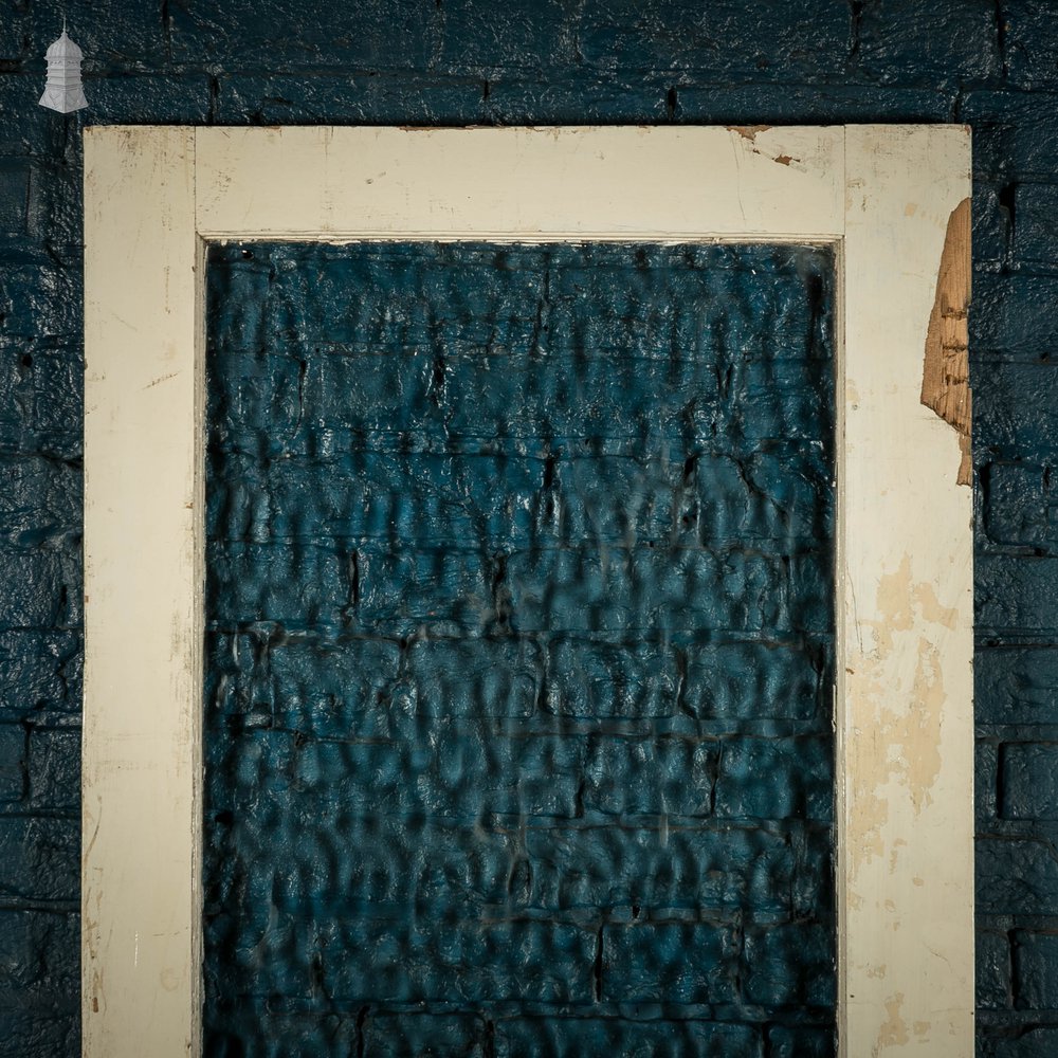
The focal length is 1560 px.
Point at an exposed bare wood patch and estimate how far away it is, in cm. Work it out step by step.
Location: (951, 338)
Endpoints: (960, 202), (960, 484)
Size in pixels = 484 − 202 = 282 px
Physical size ≈ 22.0 cm
Distance = focal length × physical size / size in pixels = 1560 × 22.0 / 282 = 121.7 cm
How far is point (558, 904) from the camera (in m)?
1.239
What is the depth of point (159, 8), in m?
1.250
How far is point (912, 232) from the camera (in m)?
1.221
